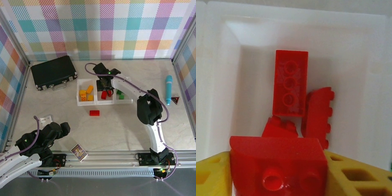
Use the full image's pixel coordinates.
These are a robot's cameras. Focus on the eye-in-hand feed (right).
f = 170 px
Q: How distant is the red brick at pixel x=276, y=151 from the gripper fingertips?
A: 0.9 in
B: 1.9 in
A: A: 0.9 in
